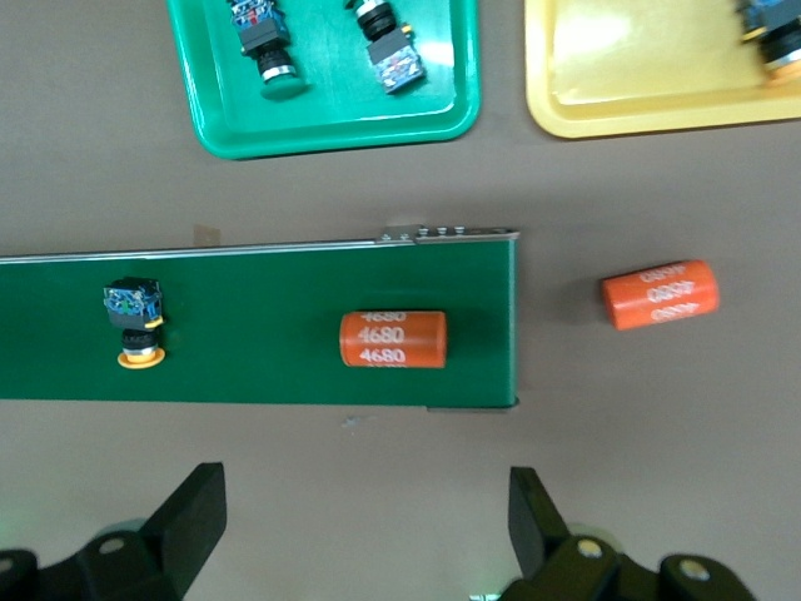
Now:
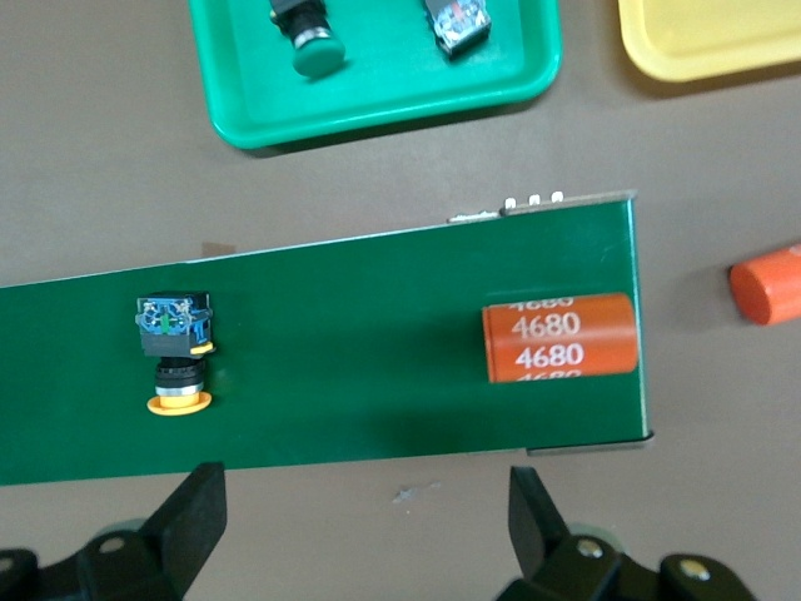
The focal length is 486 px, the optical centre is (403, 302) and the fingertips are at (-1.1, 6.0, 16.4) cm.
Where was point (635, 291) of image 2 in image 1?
[510, 305]
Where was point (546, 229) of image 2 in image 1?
[447, 256]
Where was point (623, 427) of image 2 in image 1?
[495, 397]
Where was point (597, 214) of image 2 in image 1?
[487, 248]
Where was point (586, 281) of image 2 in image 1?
[472, 295]
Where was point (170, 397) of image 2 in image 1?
[134, 355]
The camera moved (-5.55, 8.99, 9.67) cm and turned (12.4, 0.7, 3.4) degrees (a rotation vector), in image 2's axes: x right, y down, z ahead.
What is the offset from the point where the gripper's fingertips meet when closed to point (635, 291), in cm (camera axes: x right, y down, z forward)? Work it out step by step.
In image 1: (510, 305)
Lens distortion: small
Without the rotation = (510, 305) rotated by (-12.4, -0.7, -3.4) degrees = (509, 405)
Shift in x = 509 - 635 = -126 px
Pixels from centre = 509 - 403 = 106 px
Depth = (focal length · move right - pixels from centre · move ahead) / shift = (486 · (-5.55) - 106 · 9.67) / (-126) = (-2697.3 - 1025.02) / (-126) = -3722.32 / (-126) = 29.5 cm
Right of the camera = (x - centre x) · depth / focal length = (635 - 403) · 29.5 / 486 = 14.1 cm
Down from the camera = (y - centre y) · depth / focal length = (291 - 302) · 29.5 / 486 = -0.7 cm
From the fingertips = (right, down, depth) - fingertips = (14.1, -0.7, 29.5) - (-1.1, 6.0, 16.4) = (15.2, -6.7, 13.1) cm
If I closed now, would that point be between the fingertips? no
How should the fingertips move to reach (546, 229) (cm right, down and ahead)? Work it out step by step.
In image 1: (447, 256)
Lens distortion: small
Without the rotation = (447, 256) rotated by (-12.4, -0.7, -3.4) degrees = (441, 359)
Shift in y = 359 - 229 = 130 px
Pixels from centre = 359 - 302 = 57 px
Depth = (focal length · move down - pixels from centre · move ahead) / shift = (486 · 8.99 - 57 · 9.67) / 130 = (4369.14 - 551.19) / 130 = 3817.95 / 130 = 29.4 cm
Right of the camera = (x - centre x) · depth / focal length = (546 - 403) · 29.4 / 486 = 8.7 cm
Down from the camera = (y - centre y) · depth / focal length = (229 - 302) · 29.4 / 486 = -4.4 cm
From the fingertips = (right, down, depth) - fingertips = (8.7, -4.4, 29.4) - (-1.1, 6.0, 16.4) = (9.8, -10.4, 13.0) cm
If I closed now, would that point be between the fingertips? no
